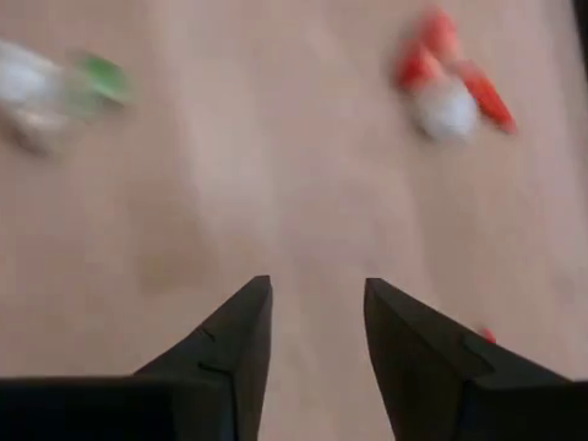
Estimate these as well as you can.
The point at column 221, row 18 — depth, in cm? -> 25 centimeters
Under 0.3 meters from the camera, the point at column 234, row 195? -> yes
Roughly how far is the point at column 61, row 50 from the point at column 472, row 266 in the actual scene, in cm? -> 30 centimeters
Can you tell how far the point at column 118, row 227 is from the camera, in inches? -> 9 inches
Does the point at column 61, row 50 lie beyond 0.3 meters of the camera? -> no
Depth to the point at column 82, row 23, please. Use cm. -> 23 centimeters
